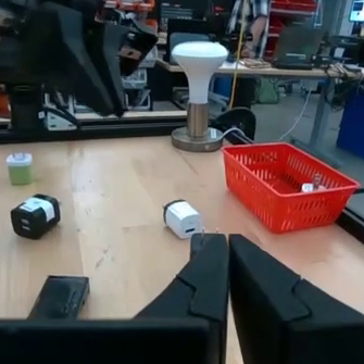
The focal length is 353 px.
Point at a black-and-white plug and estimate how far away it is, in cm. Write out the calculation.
Pixel: (35, 217)
Opposite edges: (14, 231), (58, 201)
Apparent size = √((58 - 14)² + (231 - 201)²) = 53 px
True size ≈ 5.3 cm
Depth = focal length · true size / apparent size = 353 · 5.3 / 53 = 35.3 cm
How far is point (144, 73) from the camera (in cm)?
214.3
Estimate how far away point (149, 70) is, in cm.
217.0
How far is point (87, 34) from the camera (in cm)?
29.1
